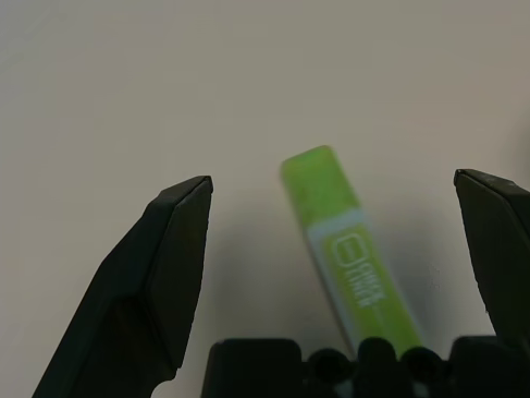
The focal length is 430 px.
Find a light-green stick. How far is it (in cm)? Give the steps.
Position in the image: (353, 257)
Edge pixels: (316, 270), (374, 243)
Size in pixels = sqrt((374 - 316)**2 + (270 - 243)**2) = 64 px
Real size ~ 2.4 cm
Depth = focal length * real size / size in pixels = 430 * 2.4 / 64 = 16.1 cm
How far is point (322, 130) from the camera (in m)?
0.20
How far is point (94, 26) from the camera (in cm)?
25.3
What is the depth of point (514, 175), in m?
0.18
